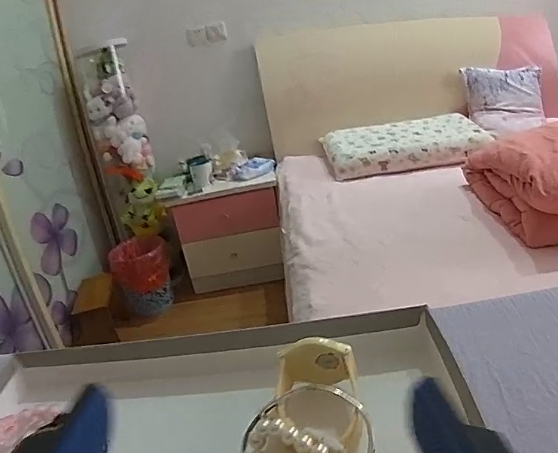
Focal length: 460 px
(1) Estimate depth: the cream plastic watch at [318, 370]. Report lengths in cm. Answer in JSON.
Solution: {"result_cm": 26.9}
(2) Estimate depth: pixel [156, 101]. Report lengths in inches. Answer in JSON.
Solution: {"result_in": 82.7}
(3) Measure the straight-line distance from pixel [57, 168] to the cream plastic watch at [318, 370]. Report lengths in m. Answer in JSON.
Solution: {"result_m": 1.844}
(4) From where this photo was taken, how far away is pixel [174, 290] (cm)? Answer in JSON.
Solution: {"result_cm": 209.3}
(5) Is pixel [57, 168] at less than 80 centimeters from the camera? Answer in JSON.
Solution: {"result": false}
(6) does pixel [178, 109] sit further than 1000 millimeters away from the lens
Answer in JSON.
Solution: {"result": true}
